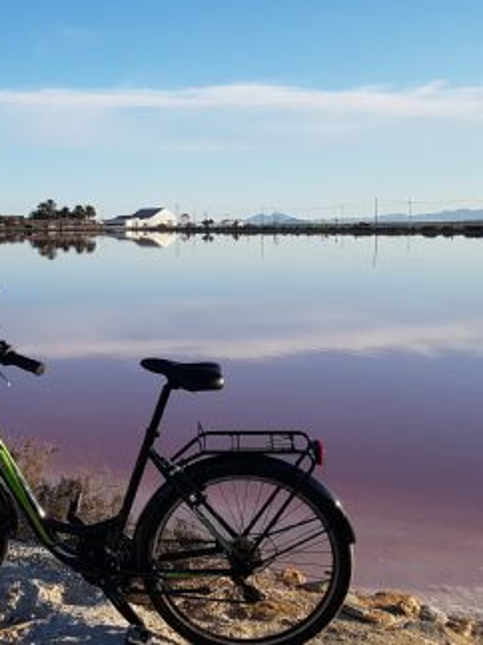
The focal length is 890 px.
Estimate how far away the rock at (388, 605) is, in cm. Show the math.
Edge pixels: (362, 596), (420, 609)
Actual size ≈ 34.6 cm
Size in the image = √((420 - 362)² + (609 - 596)²) = 59 px
Distance = focal length × actual size / size in the image = 890 × 34.6 / 59 = 521.9 cm
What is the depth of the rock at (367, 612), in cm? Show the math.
Edge pixels: (342, 608), (395, 622)
Actual size ≈ 29.0 cm
Size in the image = √((395 - 342)² + (622 - 608)²) = 55 px
Distance = focal length × actual size / size in the image = 890 × 29.0 / 55 = 469.3 cm
